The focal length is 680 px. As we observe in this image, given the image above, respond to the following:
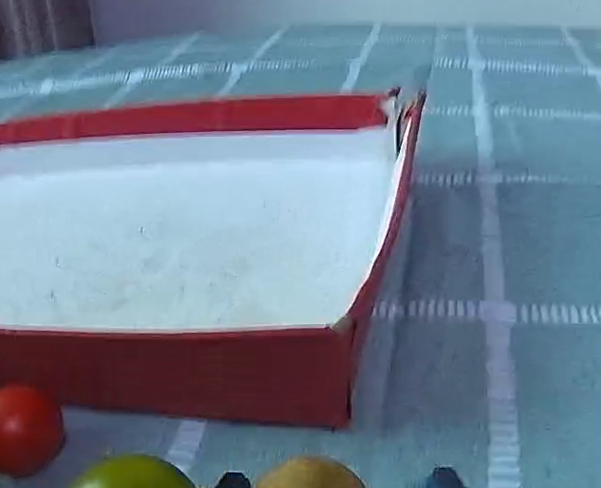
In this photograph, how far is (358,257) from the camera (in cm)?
26.8

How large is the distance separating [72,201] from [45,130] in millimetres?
65

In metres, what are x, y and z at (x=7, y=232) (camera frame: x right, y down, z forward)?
(-0.146, -0.008, 0.326)

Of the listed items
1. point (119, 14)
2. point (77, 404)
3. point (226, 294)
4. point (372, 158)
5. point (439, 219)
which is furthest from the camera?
point (119, 14)

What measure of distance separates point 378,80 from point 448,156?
0.151 meters

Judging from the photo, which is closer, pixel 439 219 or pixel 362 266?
pixel 362 266

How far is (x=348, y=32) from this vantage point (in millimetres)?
643

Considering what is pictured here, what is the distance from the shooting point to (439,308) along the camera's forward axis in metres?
0.236

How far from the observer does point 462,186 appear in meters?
0.320

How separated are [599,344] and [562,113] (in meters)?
0.234

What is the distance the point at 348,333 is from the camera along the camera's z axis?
0.176 meters

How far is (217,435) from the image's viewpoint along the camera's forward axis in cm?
19.3

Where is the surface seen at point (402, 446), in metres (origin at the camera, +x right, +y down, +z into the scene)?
(0.028, 0.055, 0.182)

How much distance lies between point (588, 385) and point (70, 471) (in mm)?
156

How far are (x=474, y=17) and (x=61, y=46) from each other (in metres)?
0.873

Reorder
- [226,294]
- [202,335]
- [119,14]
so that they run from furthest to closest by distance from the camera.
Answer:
[119,14]
[226,294]
[202,335]

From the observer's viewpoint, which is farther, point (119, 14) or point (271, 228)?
point (119, 14)

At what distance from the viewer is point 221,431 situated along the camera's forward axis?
19.4cm

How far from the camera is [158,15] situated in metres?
1.359

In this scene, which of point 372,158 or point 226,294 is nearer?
point 226,294

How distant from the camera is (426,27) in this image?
647 mm

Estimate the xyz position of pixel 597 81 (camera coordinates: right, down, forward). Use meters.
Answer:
(0.213, -0.123, 0.462)
